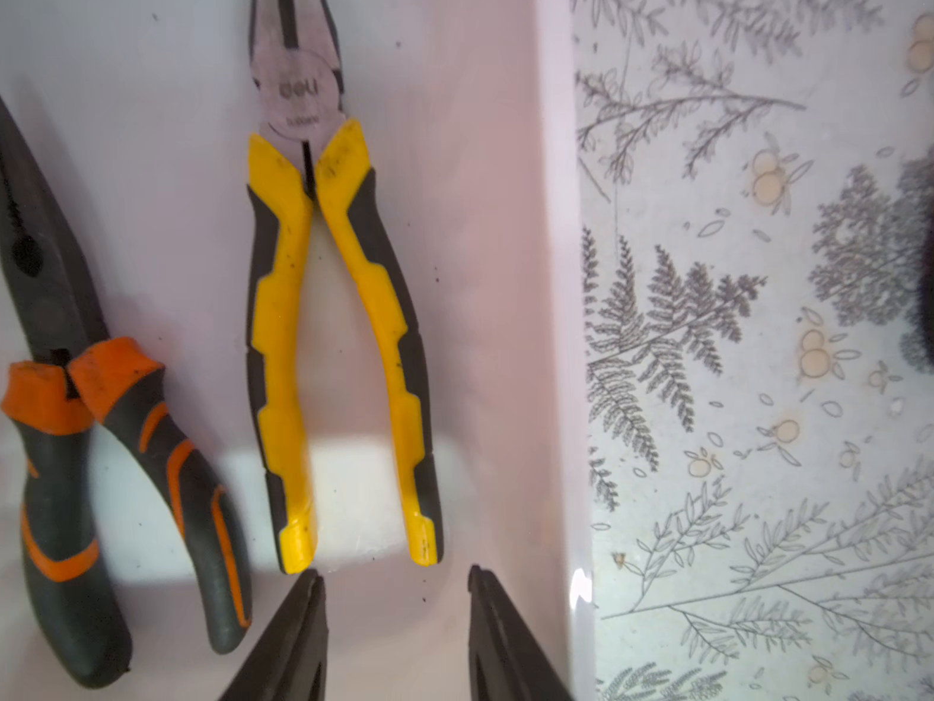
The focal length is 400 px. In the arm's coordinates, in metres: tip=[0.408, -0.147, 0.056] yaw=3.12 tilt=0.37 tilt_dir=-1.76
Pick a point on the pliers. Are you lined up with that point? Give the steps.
Pliers: pixel (309, 160)
Spot straight below the gripper: (402, 510)
Offset right in the image ≈ -0.024 m
Offset up in the image ≈ 0.097 m
Image right, in the arm's axes = (cos(yaw), sin(yaw)) = (cos(3.12), sin(3.12)) = (-1.000, 0.022)
Image up, in the arm's axes = (-sin(yaw), cos(yaw)) = (-0.022, -1.000)
Move = offset right * image right + offset up * image up = -0.024 * (-1.000, 0.022) + 0.097 * (-0.022, -1.000) = (0.022, -0.098) m
New position = tip + move = (0.408, -0.147) + (0.022, -0.098) = (0.430, -0.245) m
Distance to move = sqrt(0.022^2 + (-0.098)^2) = 0.100 m
Lined up (within 0.02 m)? 0.100 >= 0.02, so no
